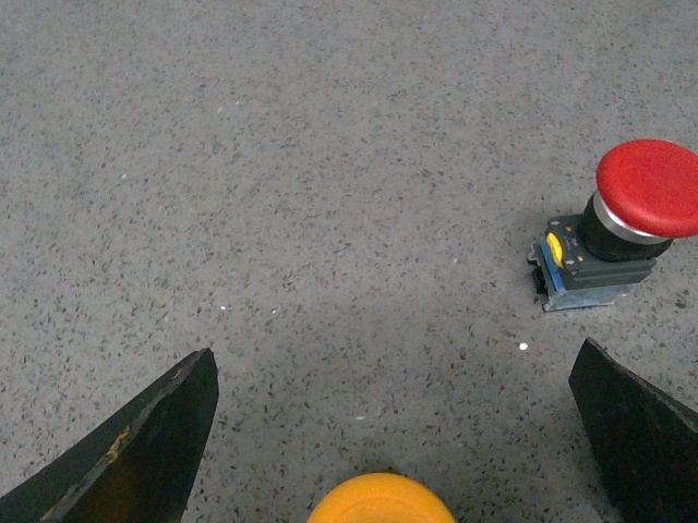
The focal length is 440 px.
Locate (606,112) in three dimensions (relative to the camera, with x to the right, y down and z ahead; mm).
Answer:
(147, -89, 246)

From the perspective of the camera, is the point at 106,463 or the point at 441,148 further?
the point at 441,148

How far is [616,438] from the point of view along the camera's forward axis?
86 mm

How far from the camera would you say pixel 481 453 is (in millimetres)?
164

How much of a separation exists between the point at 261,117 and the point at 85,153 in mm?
102

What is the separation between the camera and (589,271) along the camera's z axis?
15.9 cm

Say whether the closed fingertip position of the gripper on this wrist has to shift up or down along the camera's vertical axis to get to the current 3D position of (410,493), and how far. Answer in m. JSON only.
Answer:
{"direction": "down", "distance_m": 0.029}

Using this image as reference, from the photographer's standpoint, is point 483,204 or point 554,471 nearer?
point 554,471

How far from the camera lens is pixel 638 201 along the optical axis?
0.130 metres

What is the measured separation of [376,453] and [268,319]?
0.236 ft

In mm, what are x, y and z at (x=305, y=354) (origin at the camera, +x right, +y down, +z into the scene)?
(-18, 37, 185)

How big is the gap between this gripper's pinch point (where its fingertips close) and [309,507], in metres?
0.090

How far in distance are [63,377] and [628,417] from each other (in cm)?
20.4

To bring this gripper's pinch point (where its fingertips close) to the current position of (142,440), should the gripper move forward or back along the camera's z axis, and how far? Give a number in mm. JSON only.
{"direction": "back", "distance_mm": 31}

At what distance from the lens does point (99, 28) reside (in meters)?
0.305

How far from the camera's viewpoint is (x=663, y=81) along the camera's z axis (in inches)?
10.14

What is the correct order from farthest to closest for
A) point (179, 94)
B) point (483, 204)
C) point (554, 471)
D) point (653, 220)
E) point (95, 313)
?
point (179, 94) → point (483, 204) → point (95, 313) → point (554, 471) → point (653, 220)

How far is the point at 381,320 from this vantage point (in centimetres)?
19.1

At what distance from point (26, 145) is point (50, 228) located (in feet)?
0.224

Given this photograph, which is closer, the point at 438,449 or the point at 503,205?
the point at 438,449

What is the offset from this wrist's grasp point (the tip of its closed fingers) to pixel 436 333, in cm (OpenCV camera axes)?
(2.9, 0.7, 8.6)

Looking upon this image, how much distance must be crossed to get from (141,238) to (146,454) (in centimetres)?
16.8

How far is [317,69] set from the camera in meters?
0.273

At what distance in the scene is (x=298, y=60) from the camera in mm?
278

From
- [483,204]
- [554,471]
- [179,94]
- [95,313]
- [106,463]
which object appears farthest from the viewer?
[179,94]

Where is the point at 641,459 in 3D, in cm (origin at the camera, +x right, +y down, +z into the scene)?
(5.4, 3.5, 7.9)

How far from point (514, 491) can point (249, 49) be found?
0.289 m
